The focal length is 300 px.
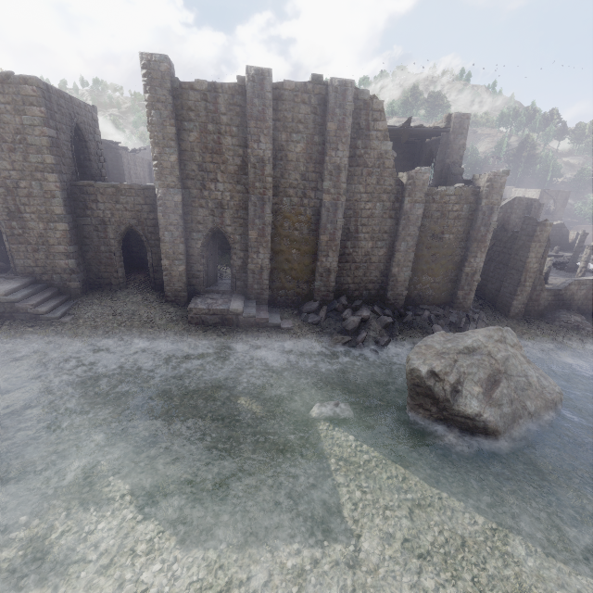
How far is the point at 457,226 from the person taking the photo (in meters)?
19.2

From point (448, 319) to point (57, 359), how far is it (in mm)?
22383

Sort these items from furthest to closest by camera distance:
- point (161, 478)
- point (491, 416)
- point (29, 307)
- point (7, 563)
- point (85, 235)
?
1. point (85, 235)
2. point (29, 307)
3. point (491, 416)
4. point (161, 478)
5. point (7, 563)

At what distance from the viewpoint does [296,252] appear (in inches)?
729

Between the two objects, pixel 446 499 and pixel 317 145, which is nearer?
pixel 446 499

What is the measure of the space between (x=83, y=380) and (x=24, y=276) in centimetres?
880

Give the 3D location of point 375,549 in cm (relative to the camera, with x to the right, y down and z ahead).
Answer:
(211, 676, 791)

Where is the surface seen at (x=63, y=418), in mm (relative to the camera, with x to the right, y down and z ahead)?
(-8492, 4440, 10805)

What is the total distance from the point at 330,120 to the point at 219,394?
14.9 m

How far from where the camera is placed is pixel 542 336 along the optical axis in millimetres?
20703

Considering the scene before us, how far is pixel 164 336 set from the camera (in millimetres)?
15742

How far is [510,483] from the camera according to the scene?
406 inches

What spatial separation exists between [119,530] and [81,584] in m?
1.16

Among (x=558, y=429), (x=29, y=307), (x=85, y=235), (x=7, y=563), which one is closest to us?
(x=7, y=563)

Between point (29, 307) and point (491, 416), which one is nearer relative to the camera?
point (491, 416)

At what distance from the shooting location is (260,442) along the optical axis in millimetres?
10812

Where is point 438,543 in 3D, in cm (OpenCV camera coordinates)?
(392, 681, 818)

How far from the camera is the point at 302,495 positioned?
9141 millimetres

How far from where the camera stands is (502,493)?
32.5 ft

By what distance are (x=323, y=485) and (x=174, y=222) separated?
14747 millimetres

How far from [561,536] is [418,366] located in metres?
6.02

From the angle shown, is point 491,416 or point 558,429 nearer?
point 491,416

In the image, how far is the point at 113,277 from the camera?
1852 cm
